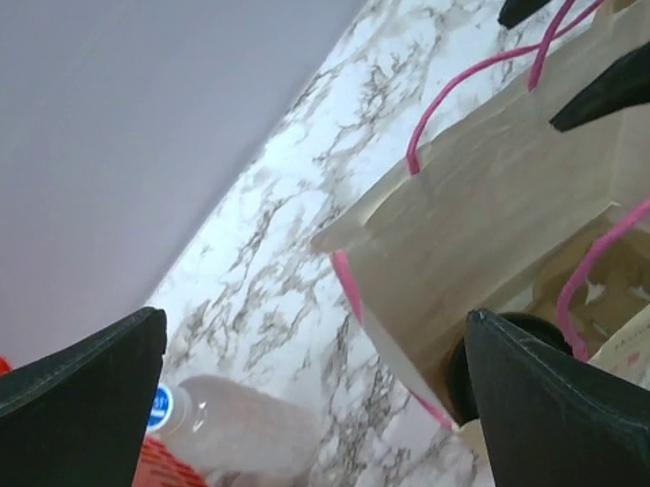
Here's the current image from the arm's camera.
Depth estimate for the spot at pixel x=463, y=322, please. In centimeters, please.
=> 45.4 centimeters.
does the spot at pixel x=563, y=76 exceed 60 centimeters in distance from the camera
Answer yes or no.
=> No.
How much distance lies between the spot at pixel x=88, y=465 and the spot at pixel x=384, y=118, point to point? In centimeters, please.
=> 57.2 centimeters.
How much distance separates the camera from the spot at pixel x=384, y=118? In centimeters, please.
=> 63.0 centimeters.
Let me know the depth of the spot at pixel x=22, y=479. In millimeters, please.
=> 82 millimeters.
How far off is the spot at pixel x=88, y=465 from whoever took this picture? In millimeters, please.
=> 104 millimeters.
